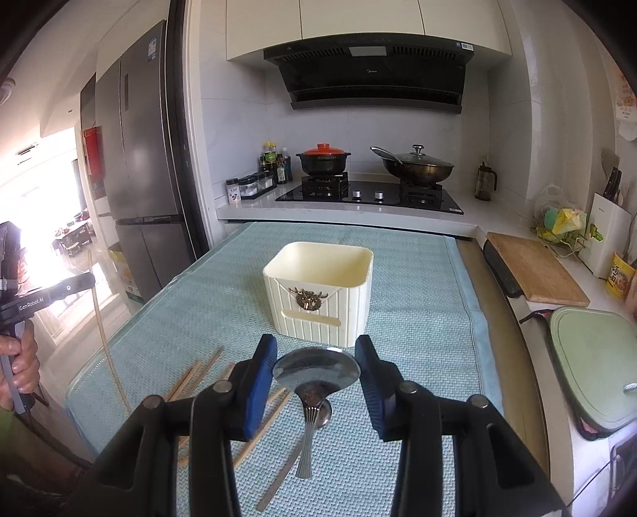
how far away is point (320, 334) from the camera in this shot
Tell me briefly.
It's about 394 millimeters away.
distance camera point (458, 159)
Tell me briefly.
Roughly 1033 millimeters.
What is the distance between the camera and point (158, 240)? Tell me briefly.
Around 1136 millimeters.
